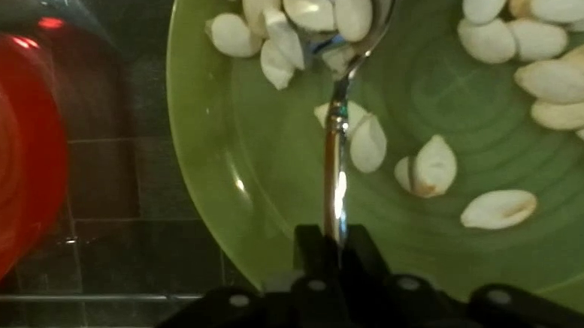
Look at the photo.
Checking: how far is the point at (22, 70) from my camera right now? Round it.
About 19 cm
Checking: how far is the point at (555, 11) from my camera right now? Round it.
About 17 cm
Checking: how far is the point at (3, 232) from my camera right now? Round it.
About 22 cm
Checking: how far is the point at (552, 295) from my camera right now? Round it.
About 19 cm
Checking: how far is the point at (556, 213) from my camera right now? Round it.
About 19 cm
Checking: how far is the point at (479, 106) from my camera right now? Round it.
About 19 cm
